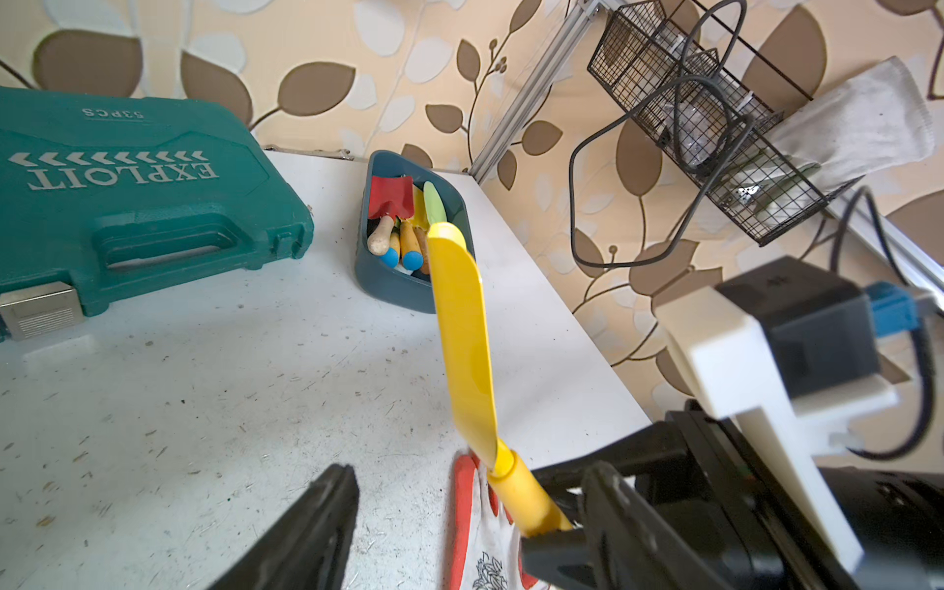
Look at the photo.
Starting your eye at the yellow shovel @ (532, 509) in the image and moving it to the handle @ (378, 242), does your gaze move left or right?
left
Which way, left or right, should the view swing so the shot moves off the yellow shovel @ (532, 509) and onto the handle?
left
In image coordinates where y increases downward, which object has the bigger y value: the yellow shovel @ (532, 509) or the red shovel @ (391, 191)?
the yellow shovel
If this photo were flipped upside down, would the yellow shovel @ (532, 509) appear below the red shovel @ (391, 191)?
no
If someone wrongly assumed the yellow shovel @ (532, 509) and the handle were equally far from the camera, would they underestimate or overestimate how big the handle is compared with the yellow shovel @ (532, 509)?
underestimate
